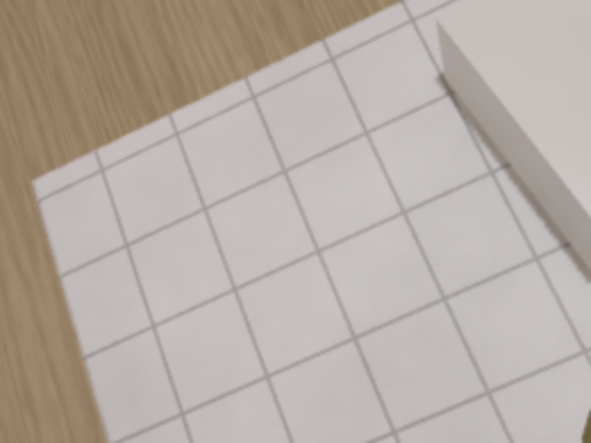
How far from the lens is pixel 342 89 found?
28.0cm

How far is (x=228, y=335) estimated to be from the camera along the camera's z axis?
0.881 feet

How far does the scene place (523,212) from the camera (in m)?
0.255

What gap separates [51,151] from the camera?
1.102 metres
